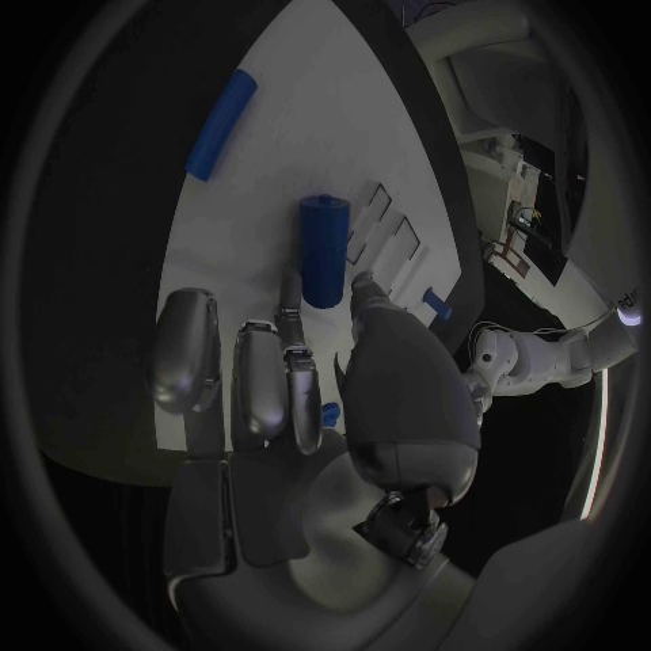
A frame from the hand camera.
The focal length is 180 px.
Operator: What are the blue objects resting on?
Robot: A pale tabletop
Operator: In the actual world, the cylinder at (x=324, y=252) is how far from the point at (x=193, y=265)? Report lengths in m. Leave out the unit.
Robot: 0.087
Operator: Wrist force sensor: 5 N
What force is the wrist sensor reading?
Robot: The wrist force sensor reads 5 N.
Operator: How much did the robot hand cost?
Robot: Can't tell from the photo
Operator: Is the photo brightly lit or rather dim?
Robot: Rather dim
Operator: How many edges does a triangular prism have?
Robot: A triangular prism has nine edges.
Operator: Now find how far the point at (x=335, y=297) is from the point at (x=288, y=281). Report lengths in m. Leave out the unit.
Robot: 0.035
